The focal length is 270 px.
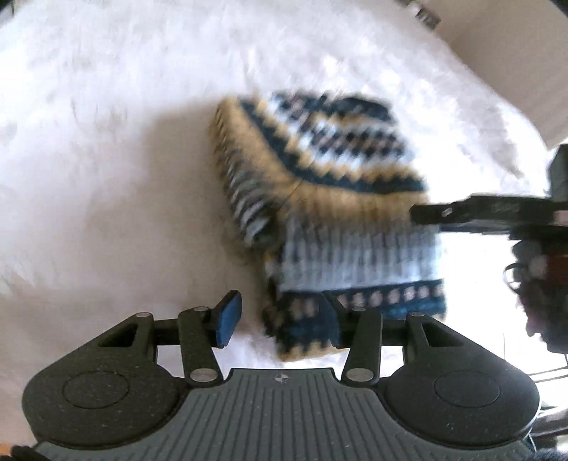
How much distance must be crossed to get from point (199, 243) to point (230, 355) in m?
0.09

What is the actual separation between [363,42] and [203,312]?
684mm

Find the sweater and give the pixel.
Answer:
(319,184)

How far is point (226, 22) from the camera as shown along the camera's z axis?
345mm

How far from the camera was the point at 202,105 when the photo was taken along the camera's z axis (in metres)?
0.26

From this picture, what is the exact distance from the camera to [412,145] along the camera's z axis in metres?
0.38

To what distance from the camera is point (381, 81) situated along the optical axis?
0.43 metres

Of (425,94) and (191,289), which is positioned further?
(425,94)

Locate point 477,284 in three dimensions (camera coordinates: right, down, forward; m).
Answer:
(0.319, 0.075, 0.343)

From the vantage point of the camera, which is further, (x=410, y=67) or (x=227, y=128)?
(x=410, y=67)

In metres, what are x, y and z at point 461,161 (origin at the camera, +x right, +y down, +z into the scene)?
(0.359, -0.156, 0.427)

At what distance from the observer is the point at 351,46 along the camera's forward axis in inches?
17.92

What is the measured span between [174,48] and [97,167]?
0.736 ft

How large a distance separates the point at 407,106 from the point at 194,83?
38.9cm

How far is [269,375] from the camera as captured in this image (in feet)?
0.20

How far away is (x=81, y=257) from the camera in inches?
6.22

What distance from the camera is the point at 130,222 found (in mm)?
186
